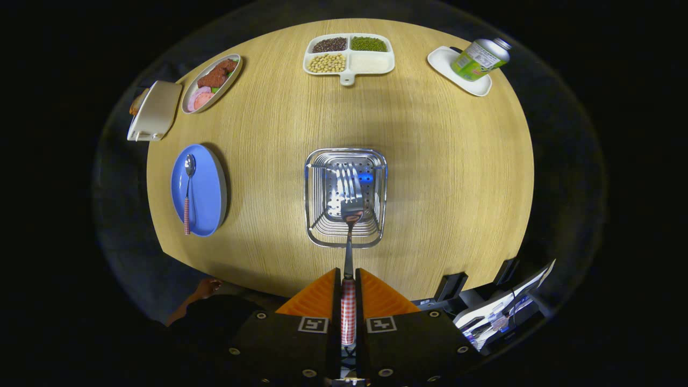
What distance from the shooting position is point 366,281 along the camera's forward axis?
0.388 ft

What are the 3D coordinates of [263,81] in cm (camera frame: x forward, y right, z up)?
(22.9, -16.2, 25.8)

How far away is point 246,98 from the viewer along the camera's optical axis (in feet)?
0.775

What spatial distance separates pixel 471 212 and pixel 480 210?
0.071ft

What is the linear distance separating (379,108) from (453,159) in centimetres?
14.5

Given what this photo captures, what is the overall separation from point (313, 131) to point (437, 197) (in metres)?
0.222

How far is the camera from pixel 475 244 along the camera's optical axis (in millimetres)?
256

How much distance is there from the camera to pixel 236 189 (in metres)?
0.271

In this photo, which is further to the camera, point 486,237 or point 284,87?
point 486,237

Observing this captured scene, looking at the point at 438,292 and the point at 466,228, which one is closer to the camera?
the point at 466,228

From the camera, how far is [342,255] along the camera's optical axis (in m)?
0.279

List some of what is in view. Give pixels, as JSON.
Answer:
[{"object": "dark sleeve", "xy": [215, 322]}]

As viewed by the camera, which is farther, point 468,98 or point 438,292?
point 438,292

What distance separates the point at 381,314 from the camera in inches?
2.96

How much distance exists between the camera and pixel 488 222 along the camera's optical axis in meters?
0.246

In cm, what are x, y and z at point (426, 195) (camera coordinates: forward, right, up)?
(24.9, 11.8, 0.8)

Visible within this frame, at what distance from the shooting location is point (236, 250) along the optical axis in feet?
0.982

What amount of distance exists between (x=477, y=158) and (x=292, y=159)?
30.1 cm
